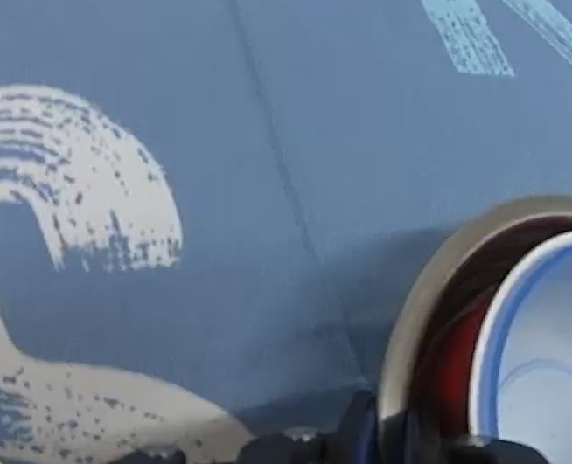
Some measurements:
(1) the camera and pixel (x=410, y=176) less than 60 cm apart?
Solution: yes
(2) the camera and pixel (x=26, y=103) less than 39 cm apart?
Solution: yes
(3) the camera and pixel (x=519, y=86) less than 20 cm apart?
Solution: no
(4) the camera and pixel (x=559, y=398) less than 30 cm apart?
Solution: yes
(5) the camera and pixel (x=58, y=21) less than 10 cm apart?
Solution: no
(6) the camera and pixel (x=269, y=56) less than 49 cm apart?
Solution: yes
